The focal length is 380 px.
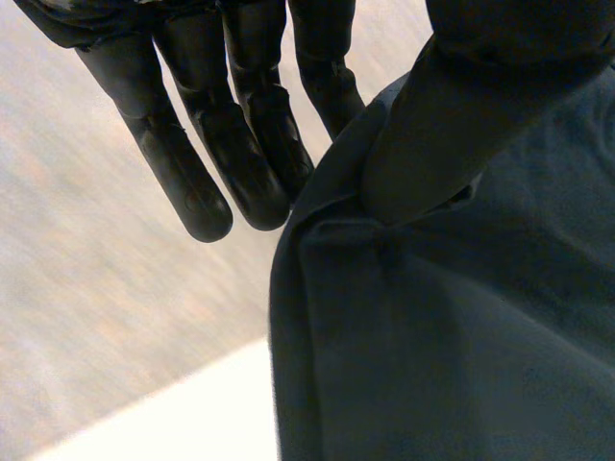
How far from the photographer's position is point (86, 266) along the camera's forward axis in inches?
24.62

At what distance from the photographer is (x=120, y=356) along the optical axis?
0.651m

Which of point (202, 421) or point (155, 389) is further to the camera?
point (155, 389)

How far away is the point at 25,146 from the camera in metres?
0.586

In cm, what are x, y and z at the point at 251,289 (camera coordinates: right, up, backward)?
(-10.8, -10.6, -71.4)

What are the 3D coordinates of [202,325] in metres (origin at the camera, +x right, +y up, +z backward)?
(-0.195, -0.168, -0.691)

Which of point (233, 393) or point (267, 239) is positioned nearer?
point (233, 393)

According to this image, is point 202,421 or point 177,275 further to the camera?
point 177,275

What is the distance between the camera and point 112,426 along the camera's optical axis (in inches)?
23.51

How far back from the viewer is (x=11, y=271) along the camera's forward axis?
59.3 centimetres

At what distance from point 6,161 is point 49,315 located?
252 millimetres

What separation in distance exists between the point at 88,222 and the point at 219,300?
25.7 centimetres

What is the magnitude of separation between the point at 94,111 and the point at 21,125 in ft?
0.349

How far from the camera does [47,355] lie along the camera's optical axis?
617 mm

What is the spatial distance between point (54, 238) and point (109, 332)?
18.1 cm

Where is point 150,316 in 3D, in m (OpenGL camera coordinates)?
(-0.278, -0.146, -0.662)

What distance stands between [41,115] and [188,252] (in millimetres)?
313

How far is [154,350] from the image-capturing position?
66.8cm

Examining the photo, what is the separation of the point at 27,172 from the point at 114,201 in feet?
0.433

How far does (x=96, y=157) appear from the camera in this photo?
617 mm

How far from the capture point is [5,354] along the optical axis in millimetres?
599
